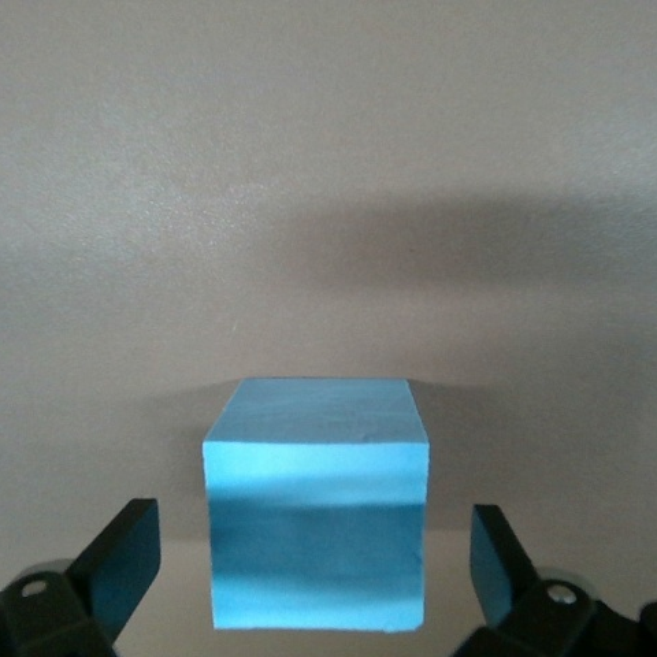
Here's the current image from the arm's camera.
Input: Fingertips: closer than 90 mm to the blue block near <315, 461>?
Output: Yes.
